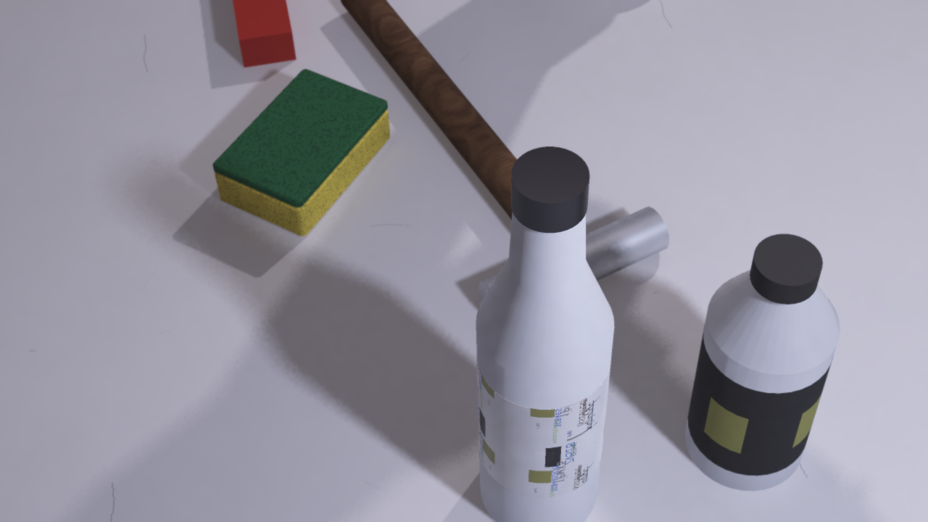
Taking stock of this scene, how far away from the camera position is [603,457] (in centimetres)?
71.7

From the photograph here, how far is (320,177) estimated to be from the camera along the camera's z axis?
0.805 m

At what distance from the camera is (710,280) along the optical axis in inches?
31.10

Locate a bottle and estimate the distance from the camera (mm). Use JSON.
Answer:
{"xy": [762, 367], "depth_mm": 624}

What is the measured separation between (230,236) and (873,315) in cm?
37.3

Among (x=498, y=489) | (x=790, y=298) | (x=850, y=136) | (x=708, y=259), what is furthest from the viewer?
(x=850, y=136)

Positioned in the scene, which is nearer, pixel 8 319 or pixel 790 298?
pixel 790 298

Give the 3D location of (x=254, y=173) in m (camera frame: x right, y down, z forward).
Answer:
(-0.123, -0.051, 0.808)

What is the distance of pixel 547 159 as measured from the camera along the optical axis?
53.4 centimetres

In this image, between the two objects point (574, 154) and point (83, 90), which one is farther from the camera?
point (83, 90)

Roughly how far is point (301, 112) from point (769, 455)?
35.0cm

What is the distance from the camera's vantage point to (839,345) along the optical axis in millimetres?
759

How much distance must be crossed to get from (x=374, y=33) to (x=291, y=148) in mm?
125

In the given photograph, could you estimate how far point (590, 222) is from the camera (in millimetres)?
820

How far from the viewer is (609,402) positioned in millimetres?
738

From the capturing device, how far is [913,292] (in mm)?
781

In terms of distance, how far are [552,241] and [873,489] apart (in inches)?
10.56

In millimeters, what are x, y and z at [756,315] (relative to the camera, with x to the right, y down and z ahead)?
(131, 24, 619)
